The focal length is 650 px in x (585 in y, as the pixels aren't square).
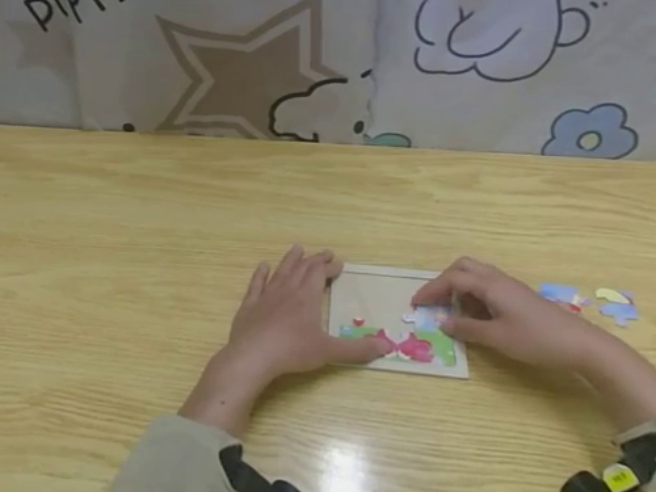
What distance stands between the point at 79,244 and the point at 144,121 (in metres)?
0.190

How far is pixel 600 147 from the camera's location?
717mm

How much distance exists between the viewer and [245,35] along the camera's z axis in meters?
0.603

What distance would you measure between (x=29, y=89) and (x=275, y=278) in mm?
381

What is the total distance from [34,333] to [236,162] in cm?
28.6

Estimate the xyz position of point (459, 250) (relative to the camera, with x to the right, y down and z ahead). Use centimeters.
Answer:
(12.0, 0.3, 62.5)

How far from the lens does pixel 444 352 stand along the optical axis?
1.785 feet

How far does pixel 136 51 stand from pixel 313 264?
0.301 meters

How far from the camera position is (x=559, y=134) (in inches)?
27.80

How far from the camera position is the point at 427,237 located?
25.05 inches

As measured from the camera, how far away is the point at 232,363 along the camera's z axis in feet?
1.473

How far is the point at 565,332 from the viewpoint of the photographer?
480 mm

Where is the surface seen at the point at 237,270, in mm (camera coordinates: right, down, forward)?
(-81, 24, 580)

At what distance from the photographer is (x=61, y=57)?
64.3cm

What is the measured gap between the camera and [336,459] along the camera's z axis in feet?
1.576

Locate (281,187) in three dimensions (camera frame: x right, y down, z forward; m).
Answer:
(-0.049, -0.068, 0.669)

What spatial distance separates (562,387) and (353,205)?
0.835ft
